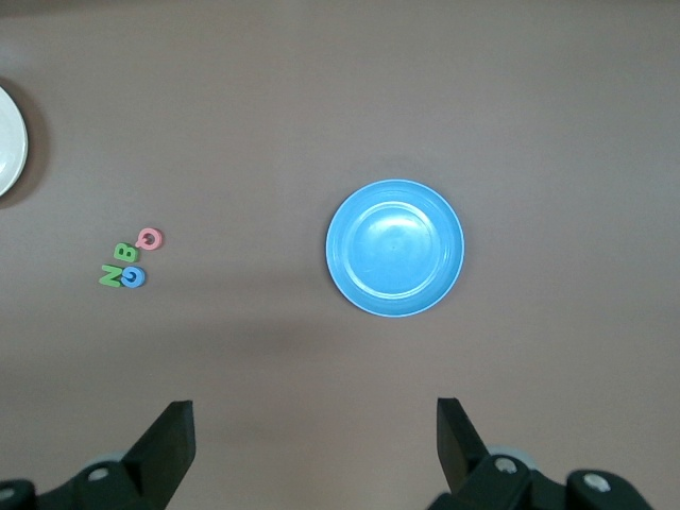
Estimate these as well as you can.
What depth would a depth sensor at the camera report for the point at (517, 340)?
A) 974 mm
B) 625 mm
B

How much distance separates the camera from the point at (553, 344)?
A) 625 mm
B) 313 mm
A

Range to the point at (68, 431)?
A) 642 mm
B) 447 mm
A

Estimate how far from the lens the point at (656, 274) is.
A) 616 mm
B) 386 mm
A

